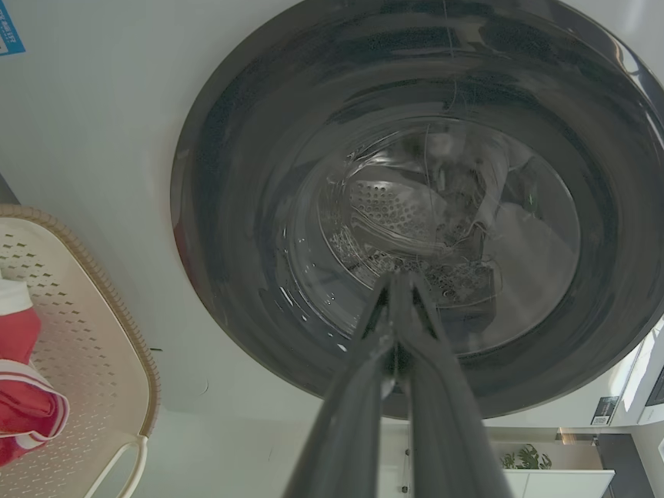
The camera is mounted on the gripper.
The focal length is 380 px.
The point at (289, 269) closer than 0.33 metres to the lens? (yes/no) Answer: No
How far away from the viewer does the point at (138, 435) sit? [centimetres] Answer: 44.6
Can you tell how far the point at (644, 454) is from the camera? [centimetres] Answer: 238.4
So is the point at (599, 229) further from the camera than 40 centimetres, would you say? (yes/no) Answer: No
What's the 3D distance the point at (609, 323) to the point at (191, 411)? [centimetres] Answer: 61.2
